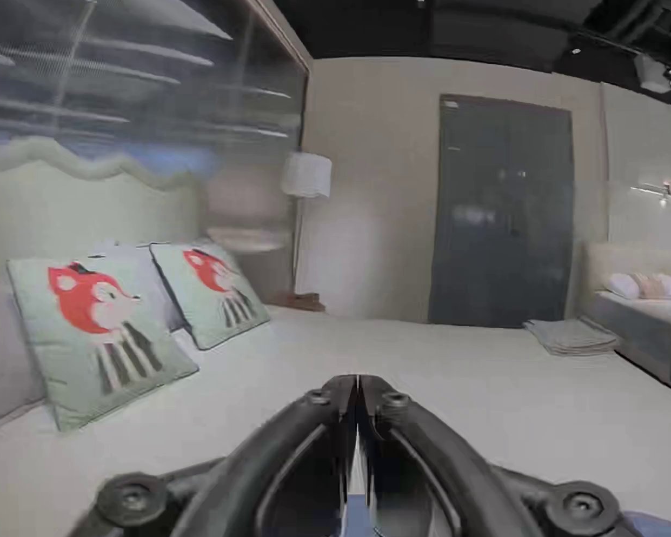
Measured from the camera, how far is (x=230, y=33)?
156.4 centimetres

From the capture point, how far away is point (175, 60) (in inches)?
47.46

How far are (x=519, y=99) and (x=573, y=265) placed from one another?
5.836 feet

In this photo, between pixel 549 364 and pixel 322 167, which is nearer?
pixel 549 364

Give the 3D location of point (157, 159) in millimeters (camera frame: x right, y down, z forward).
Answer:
(-853, -494, 1248)

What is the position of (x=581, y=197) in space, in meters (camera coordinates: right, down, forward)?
(2.444, -0.682, 2.348)

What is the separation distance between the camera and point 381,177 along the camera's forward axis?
2.837 metres

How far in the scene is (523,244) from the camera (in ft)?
8.442

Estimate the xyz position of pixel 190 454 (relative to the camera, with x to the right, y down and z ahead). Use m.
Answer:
(-0.268, 0.335, 0.455)

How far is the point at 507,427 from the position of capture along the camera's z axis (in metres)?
0.542

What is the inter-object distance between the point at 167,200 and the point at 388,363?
1230 millimetres

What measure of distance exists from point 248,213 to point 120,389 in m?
1.771

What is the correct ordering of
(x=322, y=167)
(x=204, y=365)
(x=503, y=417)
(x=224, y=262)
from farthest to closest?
1. (x=322, y=167)
2. (x=224, y=262)
3. (x=204, y=365)
4. (x=503, y=417)

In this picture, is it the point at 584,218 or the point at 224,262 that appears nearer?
the point at 224,262

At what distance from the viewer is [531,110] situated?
2382 mm

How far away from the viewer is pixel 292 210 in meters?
2.911

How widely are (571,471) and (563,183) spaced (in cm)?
298.0

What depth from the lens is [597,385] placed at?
25.00 inches

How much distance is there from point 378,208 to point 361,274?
66.2 cm

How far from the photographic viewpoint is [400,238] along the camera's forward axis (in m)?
2.857

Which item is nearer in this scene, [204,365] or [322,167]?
[204,365]

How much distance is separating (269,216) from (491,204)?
2028 millimetres

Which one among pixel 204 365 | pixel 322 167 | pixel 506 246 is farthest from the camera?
pixel 506 246
